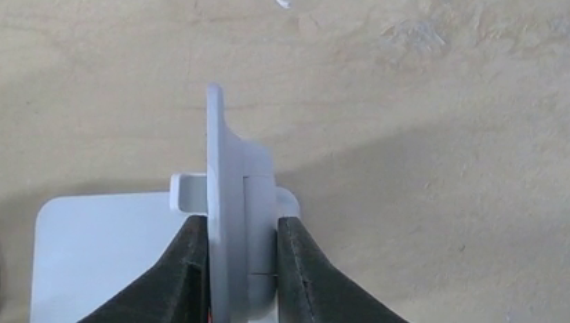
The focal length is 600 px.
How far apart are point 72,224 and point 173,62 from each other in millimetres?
86

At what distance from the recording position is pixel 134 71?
0.278m

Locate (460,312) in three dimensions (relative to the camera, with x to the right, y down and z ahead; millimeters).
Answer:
(66, 58, 231)

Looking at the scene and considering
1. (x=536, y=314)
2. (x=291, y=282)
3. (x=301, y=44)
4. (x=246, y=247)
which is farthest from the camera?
(x=301, y=44)

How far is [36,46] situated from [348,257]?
0.182 metres

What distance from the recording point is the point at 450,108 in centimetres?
25.3

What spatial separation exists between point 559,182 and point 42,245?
8.22 inches

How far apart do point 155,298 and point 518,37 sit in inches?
8.47

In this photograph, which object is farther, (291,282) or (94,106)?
(94,106)

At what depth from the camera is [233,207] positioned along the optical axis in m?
0.136

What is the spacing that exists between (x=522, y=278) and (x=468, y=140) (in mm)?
58

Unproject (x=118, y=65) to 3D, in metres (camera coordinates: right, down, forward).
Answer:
(-0.079, -0.045, 0.280)

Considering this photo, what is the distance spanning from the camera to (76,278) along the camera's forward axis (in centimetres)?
23.8

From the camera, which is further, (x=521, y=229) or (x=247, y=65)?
(x=247, y=65)

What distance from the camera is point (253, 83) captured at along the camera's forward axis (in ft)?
0.879

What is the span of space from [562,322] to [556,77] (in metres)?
0.097

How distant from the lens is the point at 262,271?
0.142 meters

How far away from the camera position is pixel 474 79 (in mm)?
254

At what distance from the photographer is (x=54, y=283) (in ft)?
0.780

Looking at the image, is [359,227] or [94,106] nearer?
[359,227]

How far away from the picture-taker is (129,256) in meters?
0.242

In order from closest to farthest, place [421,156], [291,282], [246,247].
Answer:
[291,282] < [246,247] < [421,156]

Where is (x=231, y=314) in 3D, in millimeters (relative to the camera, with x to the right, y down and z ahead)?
(-12, 33, 129)
